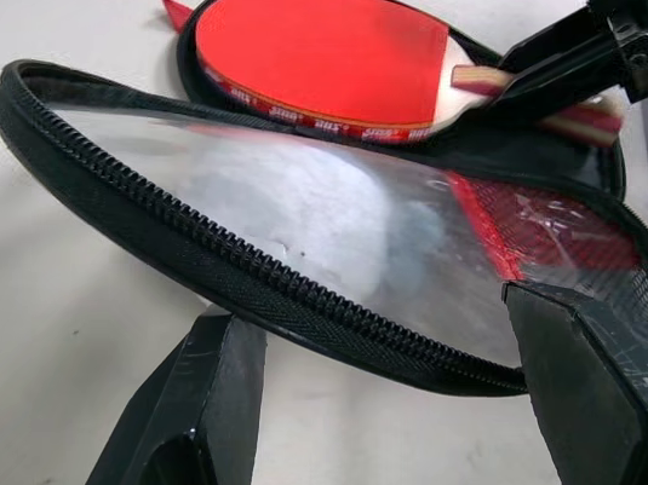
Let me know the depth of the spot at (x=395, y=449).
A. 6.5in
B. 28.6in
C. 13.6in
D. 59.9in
A.

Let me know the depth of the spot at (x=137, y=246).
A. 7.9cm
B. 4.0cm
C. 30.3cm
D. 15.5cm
A.

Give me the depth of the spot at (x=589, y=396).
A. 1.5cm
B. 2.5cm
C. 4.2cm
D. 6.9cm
D.

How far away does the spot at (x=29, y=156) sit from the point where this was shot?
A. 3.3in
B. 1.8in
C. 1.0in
A.

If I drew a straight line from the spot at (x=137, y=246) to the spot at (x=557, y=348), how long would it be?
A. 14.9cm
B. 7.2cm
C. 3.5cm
B.

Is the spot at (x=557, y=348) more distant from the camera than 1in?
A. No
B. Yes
B.

